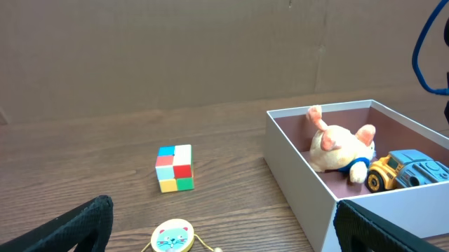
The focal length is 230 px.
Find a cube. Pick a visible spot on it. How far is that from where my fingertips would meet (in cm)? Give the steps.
Where the fingertips would meet: pixel (222, 207), depth ≈ 9.5 cm
Cube: pixel (173, 160), depth ≈ 32.3 cm
Ahead = object depth - fingertip depth = 32.3 - 9.5 = 22.8 cm
Right of the fingertips ≈ -7.2 cm
Down from the fingertips ≈ 1.4 cm
Distance = √(ahead² + right² + down²) = √(22.8² + (-7.2)² + 1.4²) = 24.0 cm
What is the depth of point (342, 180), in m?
0.35
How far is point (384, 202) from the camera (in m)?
0.21
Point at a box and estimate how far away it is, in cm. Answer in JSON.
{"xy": [414, 206], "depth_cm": 22.1}
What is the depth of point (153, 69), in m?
0.55
